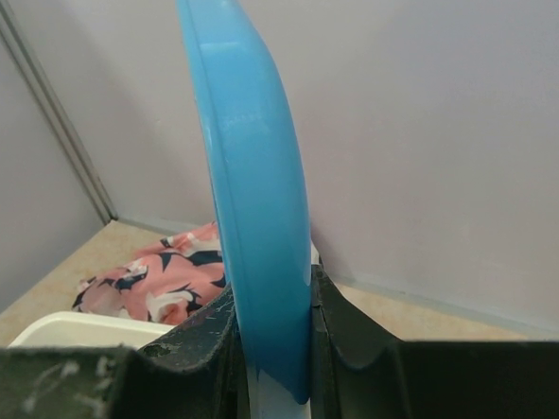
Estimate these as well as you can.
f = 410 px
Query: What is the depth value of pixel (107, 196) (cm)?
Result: 96.3 cm
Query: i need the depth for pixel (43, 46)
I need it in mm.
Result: 749 mm
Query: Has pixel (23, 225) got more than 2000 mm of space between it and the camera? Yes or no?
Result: no
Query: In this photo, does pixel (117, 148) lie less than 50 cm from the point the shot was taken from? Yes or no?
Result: no
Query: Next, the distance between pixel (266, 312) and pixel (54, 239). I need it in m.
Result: 0.944 m
